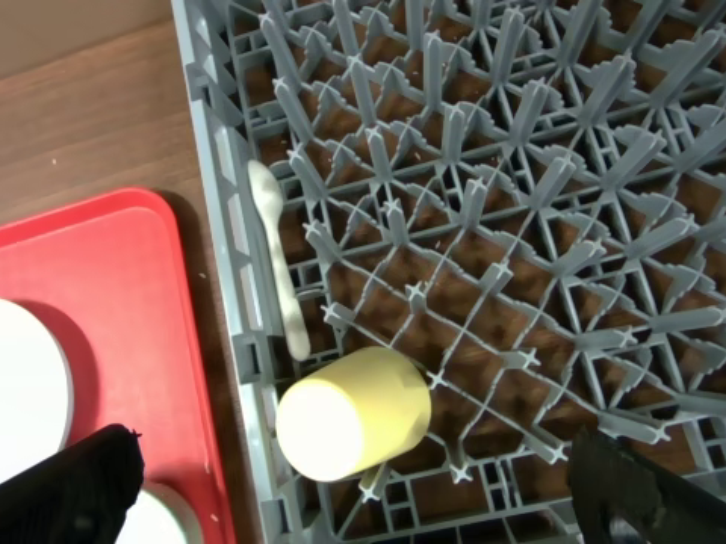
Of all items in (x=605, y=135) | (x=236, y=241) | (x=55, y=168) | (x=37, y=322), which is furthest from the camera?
(x=55, y=168)

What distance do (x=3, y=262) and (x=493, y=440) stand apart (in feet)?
1.47

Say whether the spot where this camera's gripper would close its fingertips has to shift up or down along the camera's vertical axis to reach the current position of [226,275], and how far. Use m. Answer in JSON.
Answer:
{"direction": "up", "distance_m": 0.032}

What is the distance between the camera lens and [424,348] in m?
0.37

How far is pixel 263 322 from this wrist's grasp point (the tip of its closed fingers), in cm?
24.2

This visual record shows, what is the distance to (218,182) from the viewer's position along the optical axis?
0.31 metres

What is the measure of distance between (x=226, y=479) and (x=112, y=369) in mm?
134

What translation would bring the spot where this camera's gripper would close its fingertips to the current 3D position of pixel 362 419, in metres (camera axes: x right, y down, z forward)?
(0.002, 0.046, 0.175)

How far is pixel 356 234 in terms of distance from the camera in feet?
1.26

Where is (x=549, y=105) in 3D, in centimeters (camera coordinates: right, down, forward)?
(13.9, -12.5, 36.9)

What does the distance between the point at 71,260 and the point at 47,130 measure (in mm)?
137

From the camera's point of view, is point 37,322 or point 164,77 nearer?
point 37,322

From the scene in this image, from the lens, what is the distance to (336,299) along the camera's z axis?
14.99 inches

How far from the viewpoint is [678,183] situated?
35.8 centimetres

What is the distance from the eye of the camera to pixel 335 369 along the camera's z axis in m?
0.29

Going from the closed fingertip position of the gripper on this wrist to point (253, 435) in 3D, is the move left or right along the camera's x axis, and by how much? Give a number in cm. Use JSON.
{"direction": "left", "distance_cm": 6.0}

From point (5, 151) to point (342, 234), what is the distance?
34.8 centimetres

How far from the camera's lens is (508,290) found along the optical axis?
36.9cm

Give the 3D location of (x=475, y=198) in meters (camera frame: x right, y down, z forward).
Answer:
(0.071, -0.046, 0.312)

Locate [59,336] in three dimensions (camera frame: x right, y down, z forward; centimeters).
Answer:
(-26.2, 5.6, 41.4)

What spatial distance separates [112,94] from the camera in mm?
455

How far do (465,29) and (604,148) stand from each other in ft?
0.49

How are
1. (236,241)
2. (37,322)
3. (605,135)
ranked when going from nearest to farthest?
(236,241), (605,135), (37,322)

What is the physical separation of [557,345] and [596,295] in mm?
45

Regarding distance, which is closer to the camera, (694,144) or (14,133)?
(694,144)

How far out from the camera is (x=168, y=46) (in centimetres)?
45.6
